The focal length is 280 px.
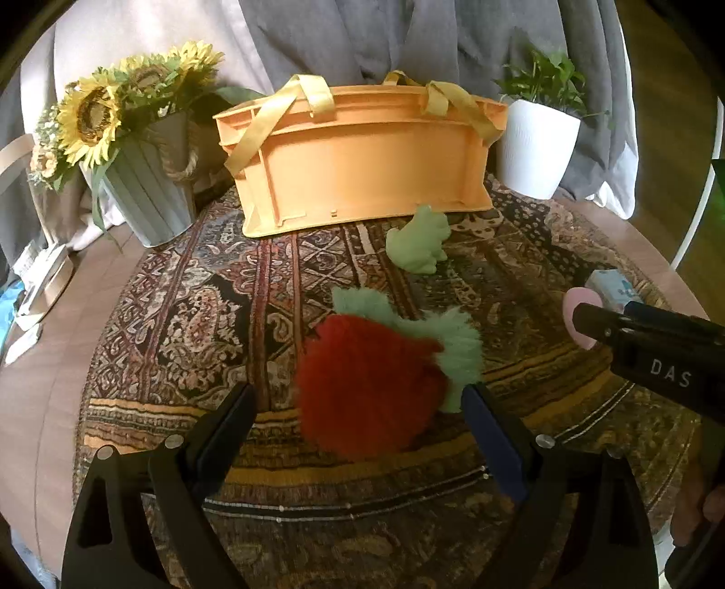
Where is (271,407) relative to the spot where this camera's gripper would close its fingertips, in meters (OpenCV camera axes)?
(-0.054, 0.027, 0.027)

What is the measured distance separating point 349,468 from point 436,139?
0.28 meters

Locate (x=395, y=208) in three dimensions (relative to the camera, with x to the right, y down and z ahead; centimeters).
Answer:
(3.9, -10.6, 28.3)

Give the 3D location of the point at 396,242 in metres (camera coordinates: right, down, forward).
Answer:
(0.032, -0.056, 0.235)

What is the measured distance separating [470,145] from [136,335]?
38.1 cm

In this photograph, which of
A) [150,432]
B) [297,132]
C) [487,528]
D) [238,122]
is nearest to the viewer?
[487,528]

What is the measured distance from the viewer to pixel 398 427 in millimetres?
107

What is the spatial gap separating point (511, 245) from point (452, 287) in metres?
0.11

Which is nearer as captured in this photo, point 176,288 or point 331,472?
point 331,472

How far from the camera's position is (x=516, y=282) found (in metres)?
0.22

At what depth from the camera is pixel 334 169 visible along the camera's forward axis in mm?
244

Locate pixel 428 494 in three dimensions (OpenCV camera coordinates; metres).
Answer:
(0.037, 0.098, 0.119)

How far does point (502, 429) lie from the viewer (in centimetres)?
7.4

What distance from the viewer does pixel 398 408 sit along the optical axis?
0.10 m

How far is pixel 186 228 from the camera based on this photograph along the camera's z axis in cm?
32.1

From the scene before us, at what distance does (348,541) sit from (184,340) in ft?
0.61

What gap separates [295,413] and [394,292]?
120mm

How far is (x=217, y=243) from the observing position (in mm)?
285

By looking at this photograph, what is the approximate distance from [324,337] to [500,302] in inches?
6.27

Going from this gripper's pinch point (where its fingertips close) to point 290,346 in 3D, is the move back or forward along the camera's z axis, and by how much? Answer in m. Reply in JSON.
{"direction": "forward", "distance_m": 0.058}

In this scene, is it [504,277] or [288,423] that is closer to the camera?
[288,423]

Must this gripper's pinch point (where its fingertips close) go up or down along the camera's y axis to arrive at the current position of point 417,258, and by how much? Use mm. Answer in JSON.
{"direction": "up", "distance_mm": 76}

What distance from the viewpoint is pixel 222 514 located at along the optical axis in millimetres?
110

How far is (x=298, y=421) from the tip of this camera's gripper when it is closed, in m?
0.05

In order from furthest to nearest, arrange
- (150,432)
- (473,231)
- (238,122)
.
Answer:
(473,231) > (238,122) > (150,432)

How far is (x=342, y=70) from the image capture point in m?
0.31
